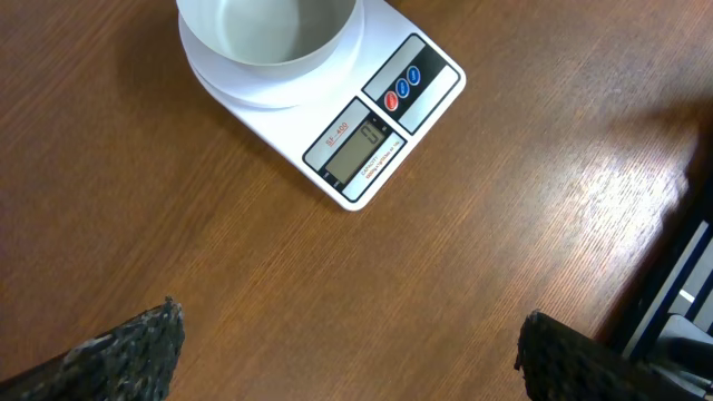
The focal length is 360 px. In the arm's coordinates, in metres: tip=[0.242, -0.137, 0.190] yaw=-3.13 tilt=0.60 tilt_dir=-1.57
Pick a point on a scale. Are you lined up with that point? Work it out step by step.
Scale: pixel (345, 117)
Where the gripper would land if lowered vertically: (354, 277)
Gap right in the image: about -0.008 m
Gap up in the image: about 0.127 m
Image right, in the arm's axes = (cos(yaw), sin(yaw)) = (cos(-3.13), sin(-3.13)) = (-1.000, -0.012)
Image up, in the arm's axes = (-sin(yaw), cos(yaw)) = (0.012, -1.000)
Move = gap right * image right + gap up * image up = -0.008 * (-1.000, -0.012) + 0.127 * (0.012, -1.000) = (0.010, -0.127) m
Target = tip + move = (0.242, -0.137) + (0.010, -0.127) = (0.252, -0.264) m
Length of the move = sqrt(0.010^2 + (-0.127)^2) = 0.127 m
Lined up (within 0.02 m)? 0.127 >= 0.02, so no
